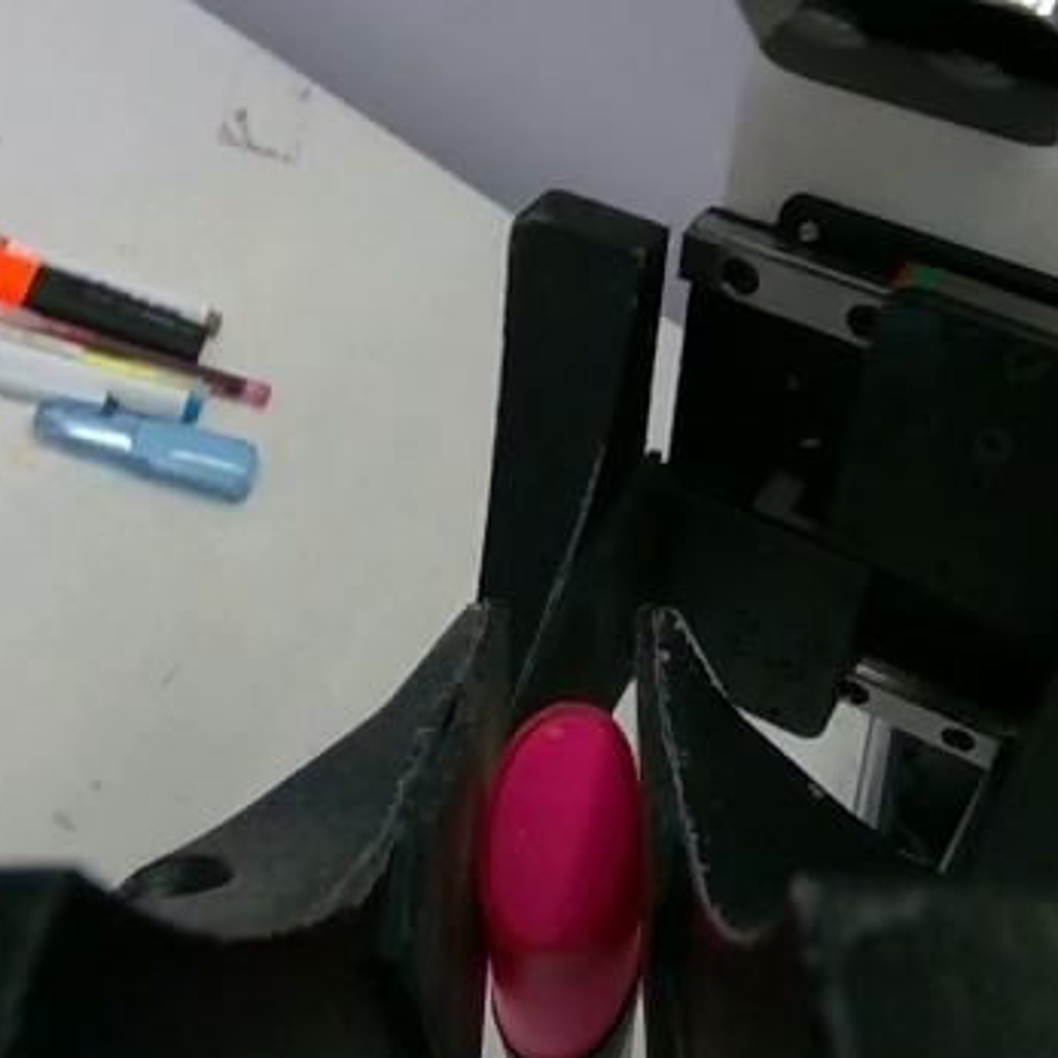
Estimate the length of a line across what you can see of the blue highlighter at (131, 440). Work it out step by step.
Real size ≈ 8.3 cm
Edge pixels: (39, 414), (253, 475)
Size in pixels = sqrt((253 - 39)^2 + (475 - 414)^2) = 223 px
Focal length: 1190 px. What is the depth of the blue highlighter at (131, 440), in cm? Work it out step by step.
Depth = focal length * real size / size in pixels = 1190 * 8.3 / 223 = 44.3 cm
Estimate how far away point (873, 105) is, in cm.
15.4
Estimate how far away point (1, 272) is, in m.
0.487
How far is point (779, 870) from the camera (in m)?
0.071
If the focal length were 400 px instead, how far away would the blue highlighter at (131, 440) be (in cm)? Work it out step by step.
Depth = focal length * real size / size in pixels = 400 * 8.3 / 223 = 14.9 cm
